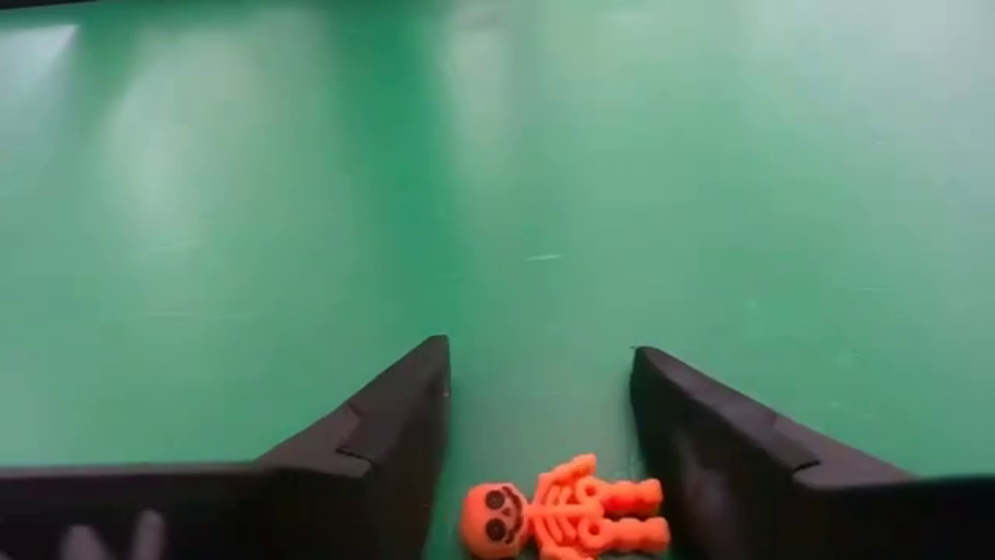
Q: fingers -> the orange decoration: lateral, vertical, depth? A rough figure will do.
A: 0 inches to the right; 1 inch down; 1 inch back
